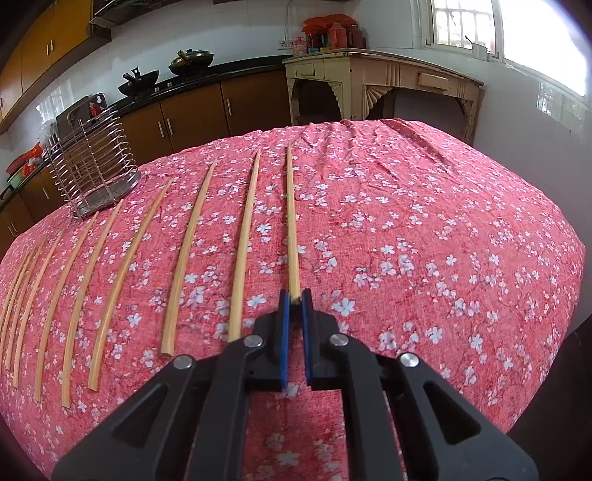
Question: Find the real distance, not the image one, between the surface at x=253, y=73 and the surface at x=449, y=188. (Unit: centimetres) Tell me briefly.
Answer: The distance separating the surface at x=253, y=73 and the surface at x=449, y=188 is roughly 131.1 cm.

Question: From the camera's point of view, how much farther is the surface at x=253, y=73 than the surface at x=449, y=188? (Unit: centimetres) Tell me briefly.
Answer: The surface at x=253, y=73 is farther from the camera than the surface at x=449, y=188 by 83.4 cm.

Question: How far off is the surface at x=127, y=299 from whoever took this picture? (Unit: centimetres) Tell me briefly.
Answer: The z-distance from the camera to the surface at x=127, y=299 is 13.5 cm.

